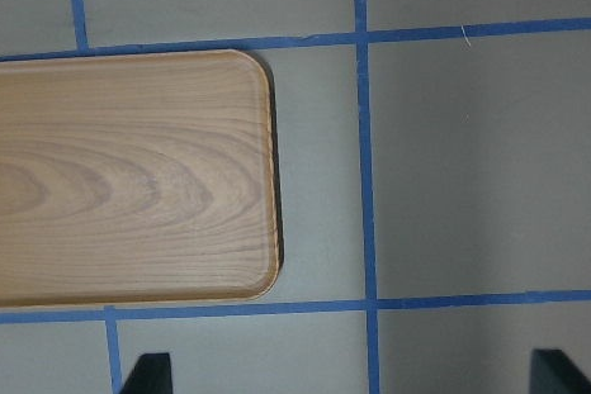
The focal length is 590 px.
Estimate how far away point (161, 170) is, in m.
0.53
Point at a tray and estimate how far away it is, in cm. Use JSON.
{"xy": [108, 179], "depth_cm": 53.0}
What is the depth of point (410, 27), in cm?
50.4
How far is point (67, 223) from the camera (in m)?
0.54
